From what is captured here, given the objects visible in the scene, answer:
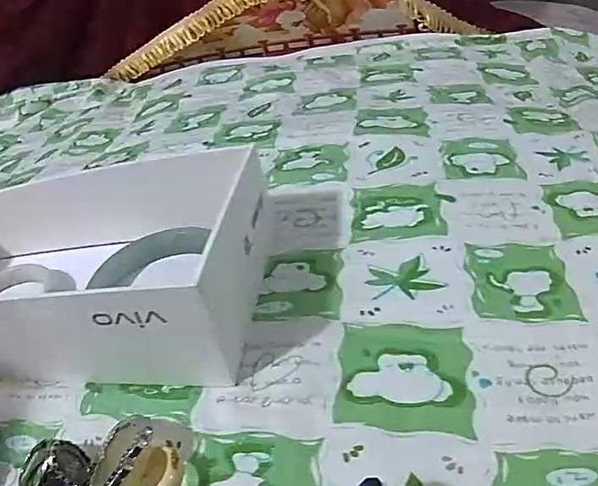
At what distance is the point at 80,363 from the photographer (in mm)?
174

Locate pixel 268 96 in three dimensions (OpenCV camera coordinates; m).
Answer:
(-0.020, -0.112, 0.386)

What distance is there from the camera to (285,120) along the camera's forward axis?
339mm

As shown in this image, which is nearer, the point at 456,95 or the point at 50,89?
the point at 456,95

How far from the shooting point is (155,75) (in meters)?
0.54

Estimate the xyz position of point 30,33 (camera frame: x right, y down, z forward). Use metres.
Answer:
(-0.265, -0.237, 0.466)

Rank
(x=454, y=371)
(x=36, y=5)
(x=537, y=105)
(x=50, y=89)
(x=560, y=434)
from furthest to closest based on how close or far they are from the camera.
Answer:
(x=50, y=89) → (x=36, y=5) → (x=537, y=105) → (x=454, y=371) → (x=560, y=434)

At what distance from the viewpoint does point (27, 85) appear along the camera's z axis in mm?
504

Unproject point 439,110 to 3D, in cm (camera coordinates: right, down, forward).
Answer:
(9.0, -8.7, 31.9)

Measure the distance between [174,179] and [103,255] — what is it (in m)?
0.06

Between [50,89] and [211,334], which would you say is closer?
[211,334]

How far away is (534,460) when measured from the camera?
0.427ft

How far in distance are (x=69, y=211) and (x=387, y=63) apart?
0.917 ft

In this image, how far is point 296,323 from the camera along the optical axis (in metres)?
0.19

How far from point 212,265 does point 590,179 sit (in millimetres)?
200

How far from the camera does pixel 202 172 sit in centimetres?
22.7

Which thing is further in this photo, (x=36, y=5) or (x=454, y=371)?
(x=36, y=5)

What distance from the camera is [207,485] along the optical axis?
0.14m

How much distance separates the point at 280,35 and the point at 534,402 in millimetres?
451

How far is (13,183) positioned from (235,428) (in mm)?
307

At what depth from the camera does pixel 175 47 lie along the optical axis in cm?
49.4

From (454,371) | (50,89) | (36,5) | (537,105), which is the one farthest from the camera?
(50,89)
